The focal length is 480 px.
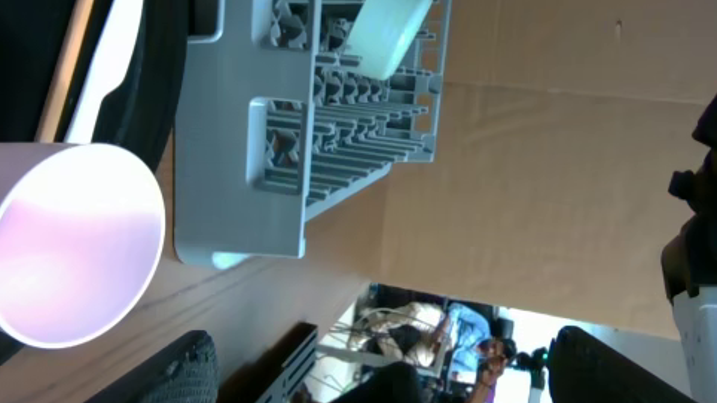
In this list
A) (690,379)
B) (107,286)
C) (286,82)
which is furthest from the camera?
(690,379)

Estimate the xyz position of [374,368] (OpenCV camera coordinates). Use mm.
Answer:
(105, 1072, 3157)

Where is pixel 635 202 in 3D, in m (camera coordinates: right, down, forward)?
(0.478, 0.003, 0.804)

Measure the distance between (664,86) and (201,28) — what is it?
2.462ft

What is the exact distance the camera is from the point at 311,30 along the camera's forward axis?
305 millimetres

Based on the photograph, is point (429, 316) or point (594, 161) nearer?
point (594, 161)

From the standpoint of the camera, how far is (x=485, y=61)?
2.757 feet

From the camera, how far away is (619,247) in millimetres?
824

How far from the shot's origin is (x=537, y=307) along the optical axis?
887mm

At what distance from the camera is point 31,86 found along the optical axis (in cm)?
24.0

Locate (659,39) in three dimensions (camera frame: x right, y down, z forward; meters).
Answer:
(0.494, -0.265, 0.750)

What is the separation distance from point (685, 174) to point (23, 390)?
1.809 ft

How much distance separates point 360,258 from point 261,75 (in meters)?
0.559

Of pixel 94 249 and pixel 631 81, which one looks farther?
pixel 631 81

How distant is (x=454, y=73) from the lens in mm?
859

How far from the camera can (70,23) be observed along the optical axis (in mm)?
250

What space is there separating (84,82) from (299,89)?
121 millimetres

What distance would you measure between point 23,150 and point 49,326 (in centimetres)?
6.5

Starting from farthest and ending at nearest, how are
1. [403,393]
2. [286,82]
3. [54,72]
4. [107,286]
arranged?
[403,393] → [286,82] → [54,72] → [107,286]

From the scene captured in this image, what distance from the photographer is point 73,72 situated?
0.837ft

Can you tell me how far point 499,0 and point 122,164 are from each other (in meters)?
0.781

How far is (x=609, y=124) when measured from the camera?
31.42 inches

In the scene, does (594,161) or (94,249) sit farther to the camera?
(594,161)
